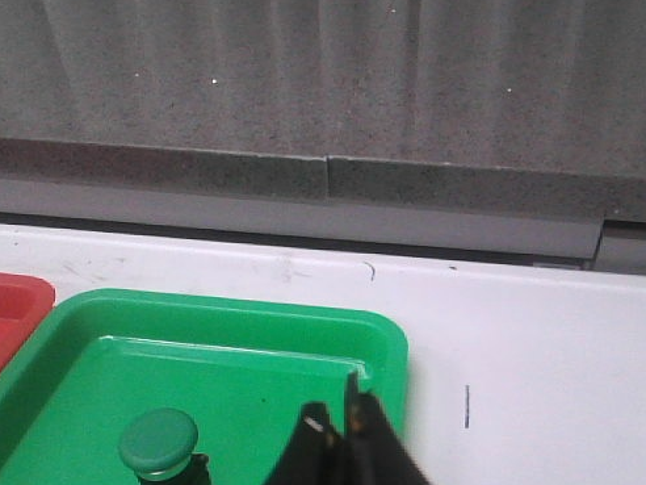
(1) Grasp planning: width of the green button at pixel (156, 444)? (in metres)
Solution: 0.035 metres
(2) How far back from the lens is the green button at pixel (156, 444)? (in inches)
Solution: 12.4 inches
